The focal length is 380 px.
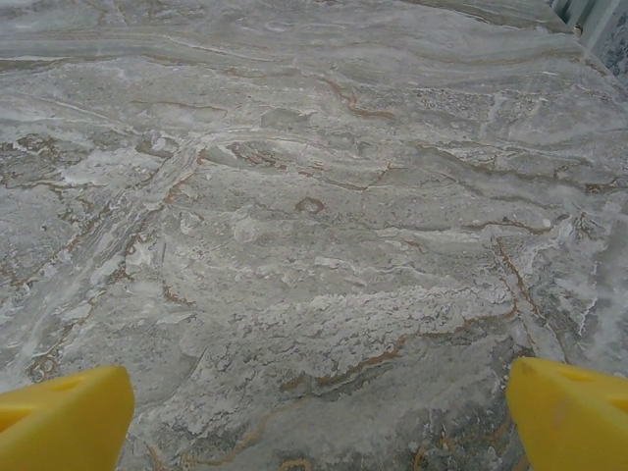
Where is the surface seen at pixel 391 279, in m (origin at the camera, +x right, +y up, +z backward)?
(0.035, -0.020, -0.178)

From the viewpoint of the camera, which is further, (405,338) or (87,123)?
(87,123)

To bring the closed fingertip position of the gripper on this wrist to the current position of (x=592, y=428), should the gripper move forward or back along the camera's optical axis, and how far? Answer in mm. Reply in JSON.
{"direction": "back", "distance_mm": 26}

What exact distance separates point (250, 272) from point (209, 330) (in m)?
0.032

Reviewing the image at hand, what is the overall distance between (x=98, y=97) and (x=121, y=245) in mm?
136

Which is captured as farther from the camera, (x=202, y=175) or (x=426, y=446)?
(x=202, y=175)

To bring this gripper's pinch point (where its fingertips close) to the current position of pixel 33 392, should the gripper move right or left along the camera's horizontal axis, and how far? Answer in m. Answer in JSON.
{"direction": "left", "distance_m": 0.057}

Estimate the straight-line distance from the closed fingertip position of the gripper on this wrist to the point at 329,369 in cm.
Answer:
6.1

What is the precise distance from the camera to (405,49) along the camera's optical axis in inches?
12.12

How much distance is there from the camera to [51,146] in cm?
23.0

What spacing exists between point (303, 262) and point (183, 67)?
0.648 ft

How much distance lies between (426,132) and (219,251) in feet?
0.490

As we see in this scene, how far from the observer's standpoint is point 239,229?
194 millimetres

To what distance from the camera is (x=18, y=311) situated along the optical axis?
165mm

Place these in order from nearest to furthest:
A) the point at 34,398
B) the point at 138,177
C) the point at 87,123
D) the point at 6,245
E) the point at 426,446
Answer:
the point at 34,398 → the point at 426,446 → the point at 6,245 → the point at 138,177 → the point at 87,123

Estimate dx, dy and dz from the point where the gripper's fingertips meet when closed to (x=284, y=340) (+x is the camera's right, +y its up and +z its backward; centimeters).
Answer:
(-1.4, -0.8, -6.6)

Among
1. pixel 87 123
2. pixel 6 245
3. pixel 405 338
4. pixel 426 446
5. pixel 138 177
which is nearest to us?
pixel 426 446

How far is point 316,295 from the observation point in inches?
6.77

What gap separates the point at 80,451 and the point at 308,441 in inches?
3.20

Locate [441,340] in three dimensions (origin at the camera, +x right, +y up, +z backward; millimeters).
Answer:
(52, -44, -160)

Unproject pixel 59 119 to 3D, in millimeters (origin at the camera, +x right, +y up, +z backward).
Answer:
(-167, 75, -246)

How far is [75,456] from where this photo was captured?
0.074 m

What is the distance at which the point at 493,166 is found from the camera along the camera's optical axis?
225 millimetres

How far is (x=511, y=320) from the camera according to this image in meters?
0.166

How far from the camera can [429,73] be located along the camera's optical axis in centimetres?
28.7

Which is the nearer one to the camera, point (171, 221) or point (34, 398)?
point (34, 398)

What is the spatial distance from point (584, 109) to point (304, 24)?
23.0cm
